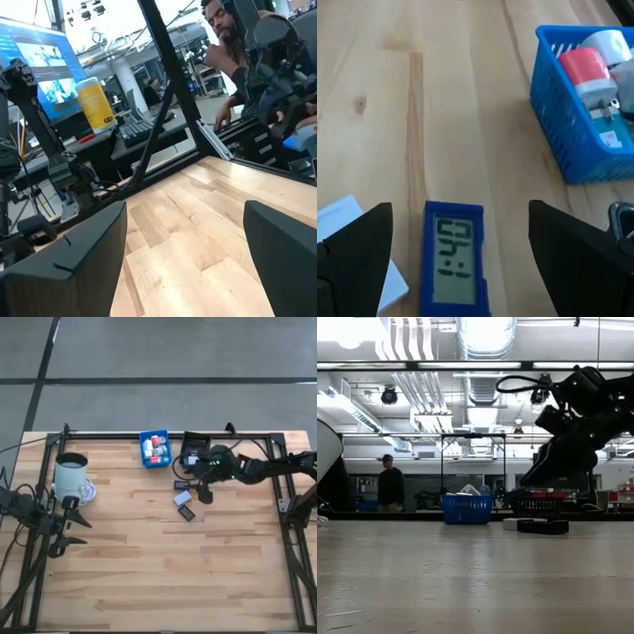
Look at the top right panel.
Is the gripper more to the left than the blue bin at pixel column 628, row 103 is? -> Yes
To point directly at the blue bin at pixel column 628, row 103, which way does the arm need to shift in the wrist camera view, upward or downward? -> up
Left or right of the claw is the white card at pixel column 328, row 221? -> left
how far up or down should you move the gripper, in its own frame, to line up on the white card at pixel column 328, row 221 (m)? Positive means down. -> 0.028
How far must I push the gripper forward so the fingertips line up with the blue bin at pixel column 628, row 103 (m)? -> 0.093
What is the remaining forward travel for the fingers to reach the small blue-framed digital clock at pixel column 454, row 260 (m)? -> 0.040
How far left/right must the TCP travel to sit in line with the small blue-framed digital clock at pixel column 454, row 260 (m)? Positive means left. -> 0.002
